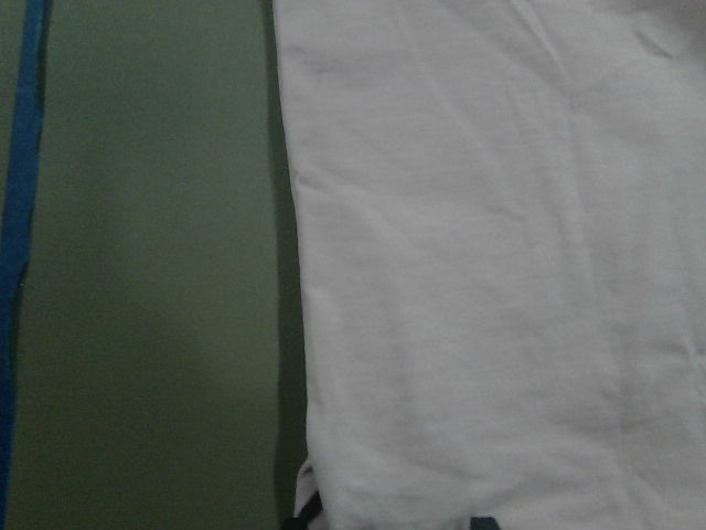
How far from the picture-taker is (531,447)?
17.1 centimetres

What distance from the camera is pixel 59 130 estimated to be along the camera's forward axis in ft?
0.582

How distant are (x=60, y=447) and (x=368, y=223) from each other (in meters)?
0.125

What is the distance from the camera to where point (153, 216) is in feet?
0.575

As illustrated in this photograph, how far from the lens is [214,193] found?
0.177 m

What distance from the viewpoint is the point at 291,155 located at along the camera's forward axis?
7.02 inches

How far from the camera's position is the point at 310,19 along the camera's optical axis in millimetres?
185

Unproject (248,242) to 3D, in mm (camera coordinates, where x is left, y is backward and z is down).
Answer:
(36, -176, -9)

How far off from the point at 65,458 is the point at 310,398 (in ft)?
0.267

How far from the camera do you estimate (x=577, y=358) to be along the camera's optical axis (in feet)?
0.575

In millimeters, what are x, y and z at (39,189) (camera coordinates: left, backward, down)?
(107, -174, -27)

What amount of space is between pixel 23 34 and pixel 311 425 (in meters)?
0.169

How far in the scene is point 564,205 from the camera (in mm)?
182

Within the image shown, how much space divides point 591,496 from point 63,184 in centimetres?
20.7

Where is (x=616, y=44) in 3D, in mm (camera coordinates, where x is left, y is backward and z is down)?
(-98, -190, -83)

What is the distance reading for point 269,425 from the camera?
17.0 cm

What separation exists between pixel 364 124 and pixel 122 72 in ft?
0.287

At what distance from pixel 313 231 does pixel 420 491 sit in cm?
9.3
